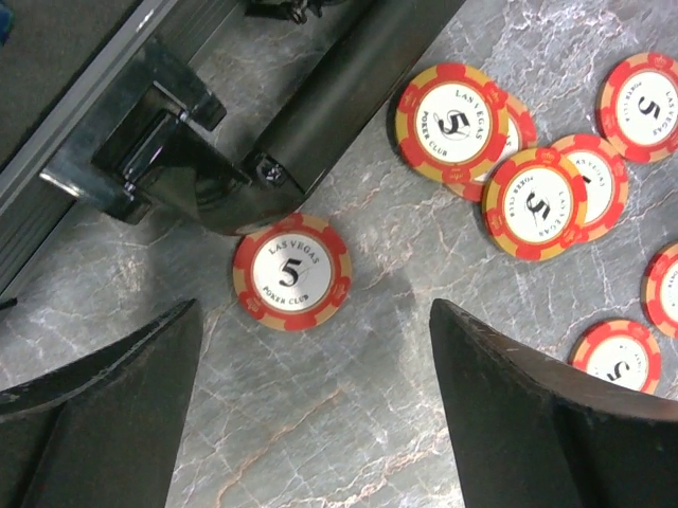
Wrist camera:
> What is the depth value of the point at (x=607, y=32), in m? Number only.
0.170
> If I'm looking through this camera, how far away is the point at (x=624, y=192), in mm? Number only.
174
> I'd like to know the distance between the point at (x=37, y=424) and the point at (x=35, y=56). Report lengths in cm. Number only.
6.7
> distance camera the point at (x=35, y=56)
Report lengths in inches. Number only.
3.3
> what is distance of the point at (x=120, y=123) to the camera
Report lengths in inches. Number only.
3.6
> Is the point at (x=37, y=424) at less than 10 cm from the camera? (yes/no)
yes
